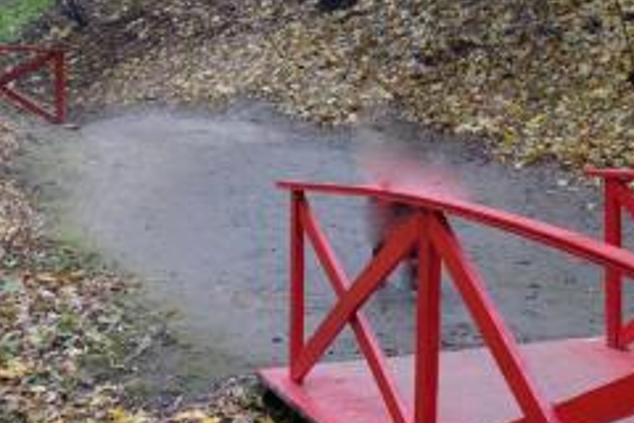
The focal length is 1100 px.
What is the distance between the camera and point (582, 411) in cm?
284

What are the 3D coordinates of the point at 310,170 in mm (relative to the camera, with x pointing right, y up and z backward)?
(-59, 455, -12279)

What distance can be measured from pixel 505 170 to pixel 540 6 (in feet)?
12.7

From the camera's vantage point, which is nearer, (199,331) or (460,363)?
(460,363)

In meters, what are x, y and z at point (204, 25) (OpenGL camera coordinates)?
(-2.02, 3.43, -20.62)

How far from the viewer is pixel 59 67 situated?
55.1ft

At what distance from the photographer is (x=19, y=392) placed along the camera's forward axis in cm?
643

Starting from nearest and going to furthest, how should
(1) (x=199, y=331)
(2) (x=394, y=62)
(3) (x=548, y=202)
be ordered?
(1) (x=199, y=331) < (3) (x=548, y=202) < (2) (x=394, y=62)

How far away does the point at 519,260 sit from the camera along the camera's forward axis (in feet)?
28.4

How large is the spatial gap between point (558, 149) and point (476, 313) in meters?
8.33

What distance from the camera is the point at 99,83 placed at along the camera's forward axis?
2062 cm

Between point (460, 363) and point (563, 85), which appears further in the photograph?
point (563, 85)

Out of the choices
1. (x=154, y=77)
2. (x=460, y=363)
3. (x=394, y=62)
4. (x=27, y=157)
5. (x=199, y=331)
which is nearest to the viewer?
(x=460, y=363)

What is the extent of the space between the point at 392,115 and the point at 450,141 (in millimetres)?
1533

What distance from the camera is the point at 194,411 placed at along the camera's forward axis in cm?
611

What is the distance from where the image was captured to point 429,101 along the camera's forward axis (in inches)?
551

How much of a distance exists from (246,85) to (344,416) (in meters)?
12.1

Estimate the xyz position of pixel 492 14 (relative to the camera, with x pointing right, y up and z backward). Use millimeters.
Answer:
(2413, 2722, -14964)

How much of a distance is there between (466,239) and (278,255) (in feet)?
5.17

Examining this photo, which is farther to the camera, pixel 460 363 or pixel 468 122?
pixel 468 122

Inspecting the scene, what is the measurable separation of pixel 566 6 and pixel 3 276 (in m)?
8.45

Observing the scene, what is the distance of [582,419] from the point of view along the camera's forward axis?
2.84m

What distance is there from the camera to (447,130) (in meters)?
13.0
